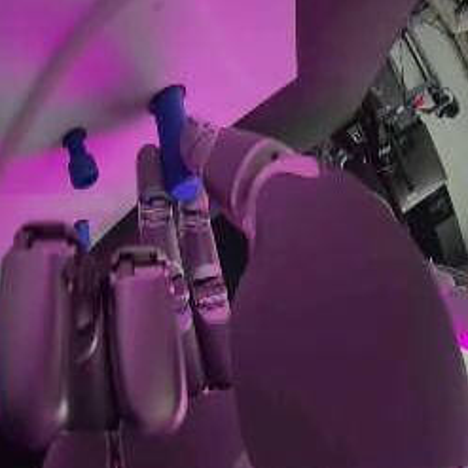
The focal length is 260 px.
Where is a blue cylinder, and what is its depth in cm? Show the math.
Position in the image: (84, 171)
Opposite edges: (75, 130), (86, 187)
Size in pixels = √((86 − 75)² + (187 − 130)²) = 58 px
Physical size ≈ 2.3 cm
Distance from the camera = focal length × physical size ÷ size in pixels = 260 × 2.3 ÷ 58 = 10.3 cm
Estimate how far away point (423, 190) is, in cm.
123.8
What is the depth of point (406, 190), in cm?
125.3
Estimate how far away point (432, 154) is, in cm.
118.9
